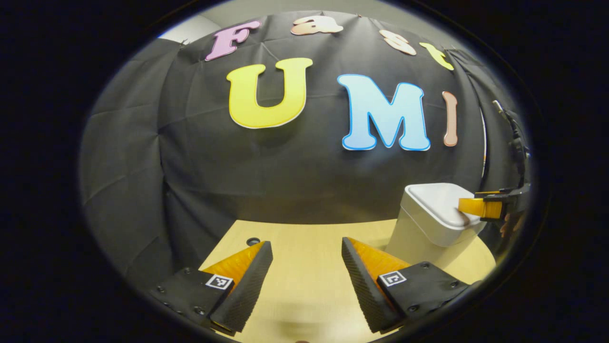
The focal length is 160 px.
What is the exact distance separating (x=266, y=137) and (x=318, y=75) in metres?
0.331

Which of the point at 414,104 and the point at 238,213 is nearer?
the point at 414,104

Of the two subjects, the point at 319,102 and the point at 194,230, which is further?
the point at 194,230

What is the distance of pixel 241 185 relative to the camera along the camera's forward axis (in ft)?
1.923

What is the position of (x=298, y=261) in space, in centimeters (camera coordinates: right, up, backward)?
(-2.2, -31.4, -42.2)

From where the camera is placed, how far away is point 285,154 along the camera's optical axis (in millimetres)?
541

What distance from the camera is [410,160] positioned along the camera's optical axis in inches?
20.66

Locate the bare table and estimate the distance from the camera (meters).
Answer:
(304, 281), 0.337 meters

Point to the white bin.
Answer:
(427, 224)

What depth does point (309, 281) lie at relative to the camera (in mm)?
336

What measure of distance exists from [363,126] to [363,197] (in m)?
0.319

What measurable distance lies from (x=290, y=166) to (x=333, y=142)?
0.602 ft

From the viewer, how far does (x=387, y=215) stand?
627 millimetres

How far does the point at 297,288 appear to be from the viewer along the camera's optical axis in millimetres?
310

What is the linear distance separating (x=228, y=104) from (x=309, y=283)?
29.26 inches

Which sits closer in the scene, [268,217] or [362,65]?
[362,65]

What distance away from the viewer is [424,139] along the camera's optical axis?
47.5 cm

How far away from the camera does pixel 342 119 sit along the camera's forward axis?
494 millimetres

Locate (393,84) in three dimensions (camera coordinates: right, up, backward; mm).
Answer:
(353, 417, -425)
